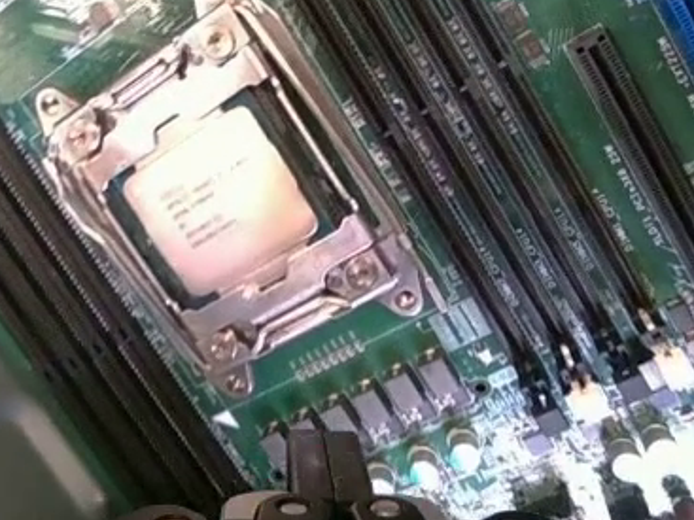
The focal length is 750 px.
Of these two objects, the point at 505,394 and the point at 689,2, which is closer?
the point at 689,2

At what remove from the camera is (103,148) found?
0.641ft

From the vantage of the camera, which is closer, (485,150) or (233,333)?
(485,150)

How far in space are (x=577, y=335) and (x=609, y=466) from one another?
42 mm

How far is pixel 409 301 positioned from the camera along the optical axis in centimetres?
20.4

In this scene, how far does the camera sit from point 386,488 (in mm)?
222

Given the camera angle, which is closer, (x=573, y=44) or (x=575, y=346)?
(x=573, y=44)

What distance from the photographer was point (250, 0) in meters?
0.183

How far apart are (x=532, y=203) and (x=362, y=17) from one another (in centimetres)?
6.2

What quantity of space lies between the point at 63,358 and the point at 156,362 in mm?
30

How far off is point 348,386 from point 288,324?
1.04 inches

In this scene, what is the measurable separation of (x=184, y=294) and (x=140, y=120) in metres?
0.049

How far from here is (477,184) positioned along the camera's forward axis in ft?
0.620

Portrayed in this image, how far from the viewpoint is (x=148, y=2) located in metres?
0.188

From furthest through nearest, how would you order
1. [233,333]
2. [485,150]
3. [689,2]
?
[233,333] → [485,150] → [689,2]

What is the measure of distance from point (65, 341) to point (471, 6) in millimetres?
148

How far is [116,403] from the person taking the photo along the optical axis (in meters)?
0.225

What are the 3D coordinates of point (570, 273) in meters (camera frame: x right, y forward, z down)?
(0.055, 0.194, 0.003)

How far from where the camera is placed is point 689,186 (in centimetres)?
18.4

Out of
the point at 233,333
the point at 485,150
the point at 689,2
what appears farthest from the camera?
the point at 233,333

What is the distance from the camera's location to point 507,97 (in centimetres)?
18.2

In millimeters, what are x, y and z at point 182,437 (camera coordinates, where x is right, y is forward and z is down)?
(-51, 226, 55)

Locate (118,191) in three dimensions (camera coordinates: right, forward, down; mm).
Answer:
(-63, 199, -19)
